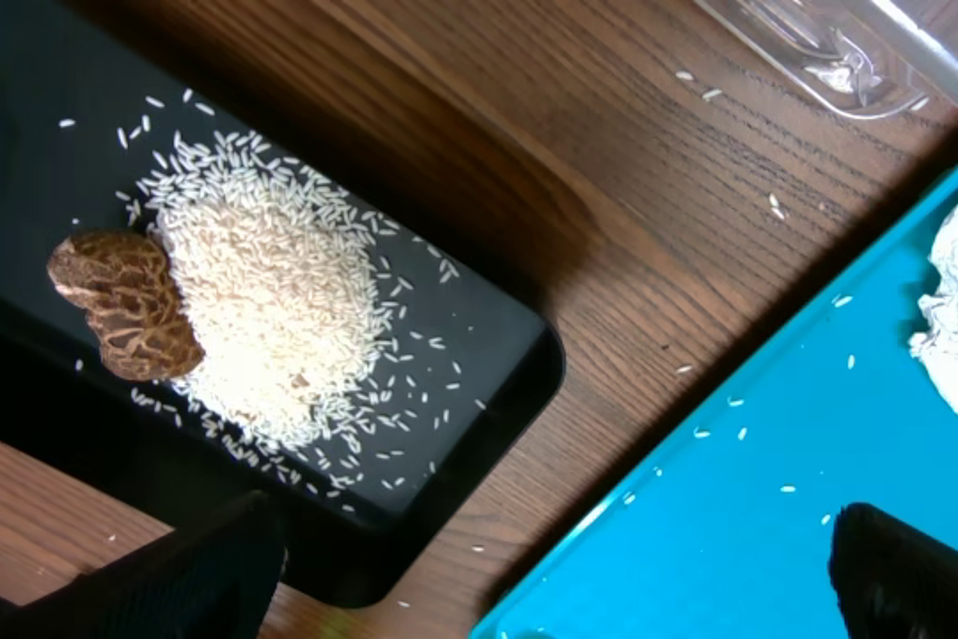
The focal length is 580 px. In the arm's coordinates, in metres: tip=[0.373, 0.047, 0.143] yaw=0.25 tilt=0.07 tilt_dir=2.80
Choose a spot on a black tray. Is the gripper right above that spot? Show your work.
Black tray: pixel (66, 73)
Spot straight below the gripper: (579, 255)
Offset right in the image ≈ -0.193 m
Offset up in the image ≈ 0.067 m
Image right, in the arm's axes = (cos(yaw), sin(yaw)) = (cos(0.25), sin(0.25)) = (0.969, 0.247)
Image up, in the arm's axes = (-sin(yaw), cos(yaw)) = (-0.247, 0.969)
Move = offset right × image right + offset up × image up = -0.193 × (0.969, 0.247) + 0.067 × (-0.247, 0.969) = (-0.204, 0.017) m
Target = tip + move = (0.373, 0.047) + (-0.204, 0.017) = (0.169, 0.064) m
Distance to move = √((-0.204)² + 0.017²) = 0.205 m
Lined up (within 0.02 m)? 0.205 ≥ 0.02, so no
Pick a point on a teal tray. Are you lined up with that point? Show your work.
Teal tray: pixel (692, 558)
Spot straight below the gripper: (579, 255)
Offset right in the image ≈ 0.061 m
Offset up in the image ≈ -0.158 m
Image right, in the arm's axes = (cos(yaw), sin(yaw)) = (cos(0.25), sin(0.25)) = (0.969, 0.247)
Image up, in the arm's axes = (-sin(yaw), cos(yaw)) = (-0.247, 0.969)
Move = offset right × image right + offset up × image up = 0.061 × (0.969, 0.247) + (-0.158) × (-0.247, 0.969) = (0.098, -0.138) m
Target = tip + move = (0.373, 0.047) + (0.098, -0.138) = (0.471, -0.091) m
Distance to move = √(0.098² + (-0.138)²) = 0.169 m
Lined up (within 0.02 m)? 0.169 ≥ 0.02, so no
